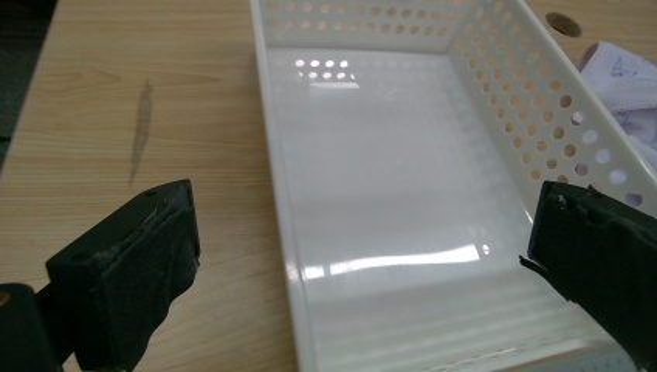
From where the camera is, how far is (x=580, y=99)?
220 millimetres

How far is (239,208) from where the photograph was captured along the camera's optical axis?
0.22 metres

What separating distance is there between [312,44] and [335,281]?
21.0cm

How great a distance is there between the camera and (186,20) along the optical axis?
0.966 ft

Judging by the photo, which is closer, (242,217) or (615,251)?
(615,251)

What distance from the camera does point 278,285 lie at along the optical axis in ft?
0.64

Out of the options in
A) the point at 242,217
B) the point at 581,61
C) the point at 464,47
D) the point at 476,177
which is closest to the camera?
the point at 242,217

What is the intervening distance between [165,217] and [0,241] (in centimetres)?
17.8

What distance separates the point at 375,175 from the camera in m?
0.25

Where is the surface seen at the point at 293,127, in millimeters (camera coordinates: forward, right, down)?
(255, -27, -44)

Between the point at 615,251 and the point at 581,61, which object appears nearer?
the point at 615,251

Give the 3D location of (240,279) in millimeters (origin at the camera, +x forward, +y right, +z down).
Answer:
(194, -51, 54)

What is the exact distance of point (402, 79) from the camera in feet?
1.01

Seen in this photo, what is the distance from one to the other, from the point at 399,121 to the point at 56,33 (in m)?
0.28

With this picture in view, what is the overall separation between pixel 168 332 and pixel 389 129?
0.679ft

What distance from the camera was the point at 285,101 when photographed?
0.27m

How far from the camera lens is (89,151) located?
0.22m

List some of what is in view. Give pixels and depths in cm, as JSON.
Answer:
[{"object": "cloth", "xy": [628, 79], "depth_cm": 33.4}]
